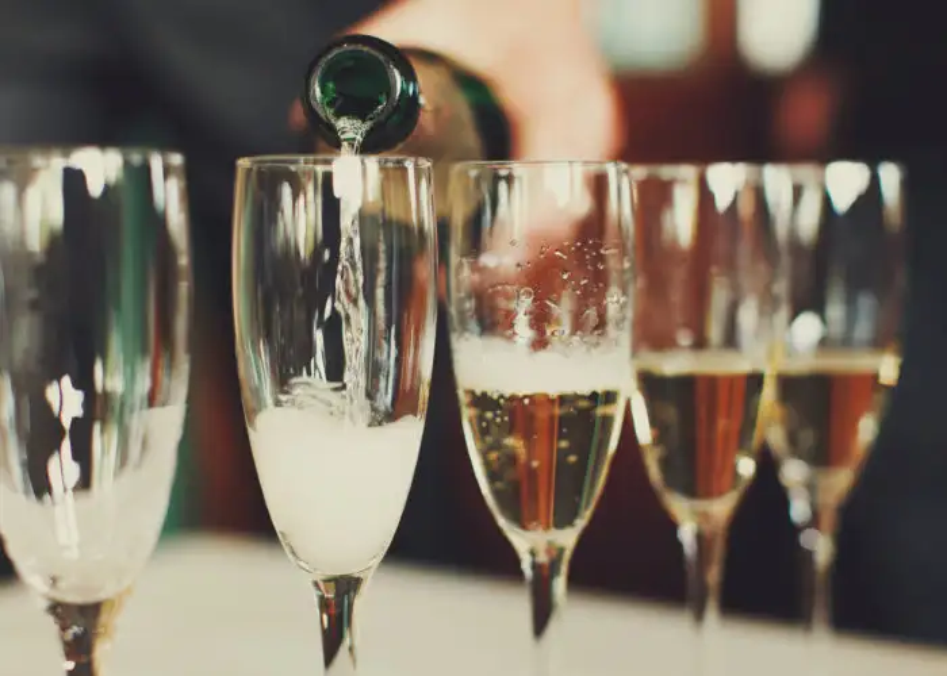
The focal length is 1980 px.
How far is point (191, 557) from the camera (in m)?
0.838
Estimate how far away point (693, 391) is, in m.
0.595
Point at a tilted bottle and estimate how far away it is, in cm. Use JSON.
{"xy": [402, 103], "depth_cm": 49.6}
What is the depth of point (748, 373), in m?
0.602
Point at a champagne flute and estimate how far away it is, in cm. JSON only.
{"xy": [835, 341], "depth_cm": 65.4}
